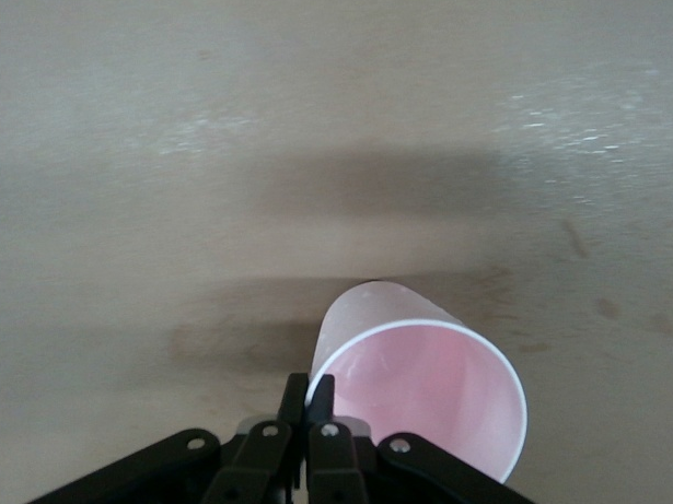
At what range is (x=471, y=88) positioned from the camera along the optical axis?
7.69 inches

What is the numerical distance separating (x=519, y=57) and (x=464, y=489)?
183 millimetres

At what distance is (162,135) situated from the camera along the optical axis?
192 millimetres

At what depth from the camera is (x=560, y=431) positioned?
0.243m

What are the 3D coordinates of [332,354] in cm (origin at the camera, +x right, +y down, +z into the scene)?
(-0.1, 3.3, 13.7)

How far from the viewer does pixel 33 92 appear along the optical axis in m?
0.184

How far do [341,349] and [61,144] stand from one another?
158 millimetres

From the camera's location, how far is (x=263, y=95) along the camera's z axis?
191 mm

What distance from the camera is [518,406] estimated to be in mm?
147

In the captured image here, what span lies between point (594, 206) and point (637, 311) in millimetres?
66

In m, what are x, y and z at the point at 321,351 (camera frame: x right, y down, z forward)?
(-0.006, 0.037, 0.159)

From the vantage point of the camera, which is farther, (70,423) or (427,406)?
(70,423)

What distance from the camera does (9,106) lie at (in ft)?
0.607

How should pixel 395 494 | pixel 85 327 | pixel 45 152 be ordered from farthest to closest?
1. pixel 85 327
2. pixel 45 152
3. pixel 395 494

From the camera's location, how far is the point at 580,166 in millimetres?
207

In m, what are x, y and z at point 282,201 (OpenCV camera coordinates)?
(-0.025, -0.024, 0.202)

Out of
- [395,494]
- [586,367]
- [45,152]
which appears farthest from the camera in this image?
[586,367]

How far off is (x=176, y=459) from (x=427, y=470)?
0.061 metres

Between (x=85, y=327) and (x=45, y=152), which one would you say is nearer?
(x=45, y=152)

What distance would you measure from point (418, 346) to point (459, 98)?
4.78 inches

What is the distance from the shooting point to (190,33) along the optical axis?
0.600 ft

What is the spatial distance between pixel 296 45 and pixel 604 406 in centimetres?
25.5
